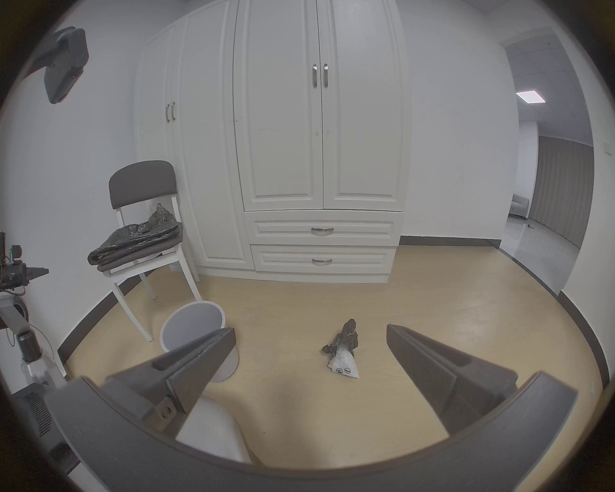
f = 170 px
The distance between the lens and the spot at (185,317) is 19 inches.
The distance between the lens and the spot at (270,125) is 24 inches.
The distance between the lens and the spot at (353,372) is 18 inches.
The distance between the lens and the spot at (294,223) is 32 inches.
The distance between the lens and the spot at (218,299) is 34 inches.
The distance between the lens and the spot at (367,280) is 37 inches.
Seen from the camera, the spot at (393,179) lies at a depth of 26 inches.
